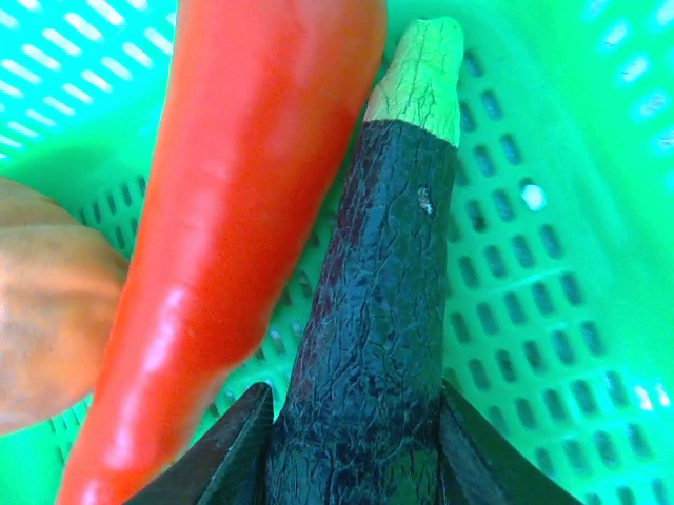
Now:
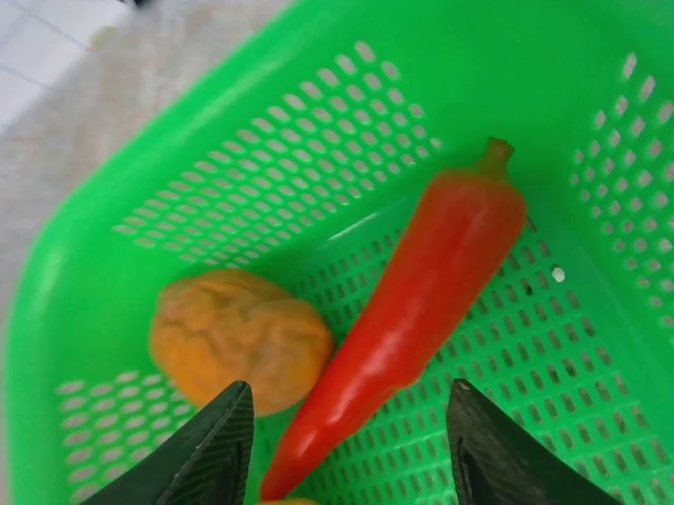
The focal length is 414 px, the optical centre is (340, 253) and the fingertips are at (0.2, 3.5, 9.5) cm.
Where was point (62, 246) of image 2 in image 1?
out of view
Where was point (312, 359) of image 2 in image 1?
[85, 339]
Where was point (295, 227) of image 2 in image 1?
[78, 93]
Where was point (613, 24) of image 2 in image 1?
out of view
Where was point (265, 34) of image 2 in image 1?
out of view
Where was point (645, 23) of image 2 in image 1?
out of view
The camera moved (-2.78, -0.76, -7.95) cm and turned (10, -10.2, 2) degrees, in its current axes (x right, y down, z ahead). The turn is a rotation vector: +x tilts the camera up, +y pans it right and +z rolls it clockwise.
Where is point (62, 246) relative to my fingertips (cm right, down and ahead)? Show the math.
In image 1: out of view, so can't triangulate
Depth by eye ≈ 17.5 cm
Right of the camera = (x − centre x) × depth / focal length = (62 − 340) × 17.5 / 414 = -11.8 cm
Down from the camera = (y − centre y) × depth / focal length = (246 − 253) × 17.5 / 414 = -0.3 cm
From the fingertips = (right, down, depth) − fingertips = (-11.8, -0.3, 17.5) − (0.2, 3.5, 9.5) = (-12.0, -3.8, 8.0) cm
Is that point where the fingertips would close? no
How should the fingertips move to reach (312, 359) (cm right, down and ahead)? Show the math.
In image 1: (85, 339)
Lens distortion: small
Corrected for the turn = (85, 339) rotated by (-10, 10.2, -2) degrees = (172, 414)
Shift in x = 172 − 312 = -140 px
Pixels from centre = 172 − 340 = -168 px
Depth = (focal length × move right − pixels from centre × move ahead) / shift = (414 × (-2.78) − (-168) × (-7.95)) / (-140) = (-1150.92 − 1335.6) / (-140) = -2486.52 / (-140) = 17.8 cm
Right of the camera = (x − centre x) × depth / focal length = (312 − 340) × 17.8 / 414 = -1.2 cm
Down from the camera = (y − centre y) × depth / focal length = (359 − 253) × 17.8 / 414 = 4.6 cm
From the fingertips = (right, down, depth) − fingertips = (-1.2, 4.6, 17.8) − (0.2, 3.5, 9.5) = (-1.4, 1.1, 8.3) cm
Is that point where the fingertips would close? no
